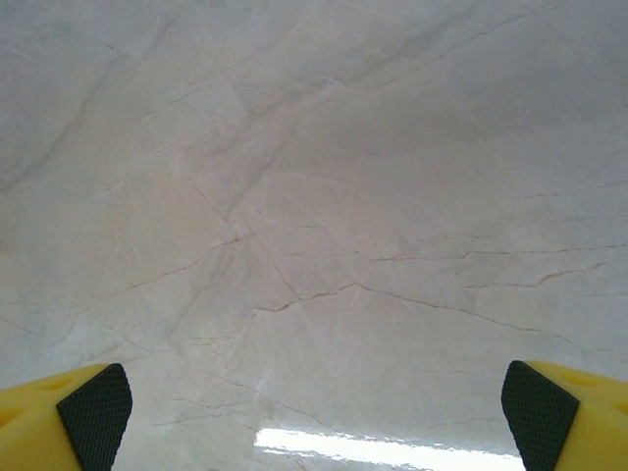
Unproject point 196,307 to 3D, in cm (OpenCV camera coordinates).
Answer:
(-7.6, 4.8, 26.0)

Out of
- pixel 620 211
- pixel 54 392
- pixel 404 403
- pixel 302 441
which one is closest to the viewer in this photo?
pixel 54 392

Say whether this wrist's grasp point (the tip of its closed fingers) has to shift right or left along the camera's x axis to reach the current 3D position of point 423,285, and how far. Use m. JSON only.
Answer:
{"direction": "right", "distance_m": 0.058}

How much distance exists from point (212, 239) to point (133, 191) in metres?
0.082

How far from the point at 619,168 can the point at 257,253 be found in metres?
0.190

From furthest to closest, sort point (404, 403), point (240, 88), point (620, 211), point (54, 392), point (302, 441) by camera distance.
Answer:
point (240, 88) > point (302, 441) > point (404, 403) > point (620, 211) > point (54, 392)

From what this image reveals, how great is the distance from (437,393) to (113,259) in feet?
0.803

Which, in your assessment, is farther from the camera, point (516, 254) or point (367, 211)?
point (367, 211)

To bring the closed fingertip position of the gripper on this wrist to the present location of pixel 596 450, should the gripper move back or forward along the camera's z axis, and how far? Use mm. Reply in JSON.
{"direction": "back", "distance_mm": 29}

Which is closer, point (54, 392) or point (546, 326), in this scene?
point (54, 392)

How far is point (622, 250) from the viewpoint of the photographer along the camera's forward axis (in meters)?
0.169

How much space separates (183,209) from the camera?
269 millimetres

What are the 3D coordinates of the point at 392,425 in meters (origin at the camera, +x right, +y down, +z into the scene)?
(0.044, 0.100, 0.204)

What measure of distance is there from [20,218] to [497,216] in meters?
0.386

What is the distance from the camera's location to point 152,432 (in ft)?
0.884

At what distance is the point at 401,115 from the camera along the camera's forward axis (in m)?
0.211

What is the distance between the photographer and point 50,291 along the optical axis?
0.322 meters

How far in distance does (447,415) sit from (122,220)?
0.839ft

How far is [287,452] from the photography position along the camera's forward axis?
0.227 meters

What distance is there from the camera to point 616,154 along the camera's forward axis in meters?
0.171

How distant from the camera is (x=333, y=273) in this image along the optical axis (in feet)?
0.729

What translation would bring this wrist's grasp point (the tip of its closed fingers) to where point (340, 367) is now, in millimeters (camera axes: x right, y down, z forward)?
(16, 39, 125)

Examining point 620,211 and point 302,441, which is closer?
point 620,211

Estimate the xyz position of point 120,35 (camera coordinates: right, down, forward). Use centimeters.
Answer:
(-15.1, -16.0, 30.4)

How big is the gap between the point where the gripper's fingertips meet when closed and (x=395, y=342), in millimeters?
123

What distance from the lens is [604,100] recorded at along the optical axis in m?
0.174

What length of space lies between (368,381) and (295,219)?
0.101 metres
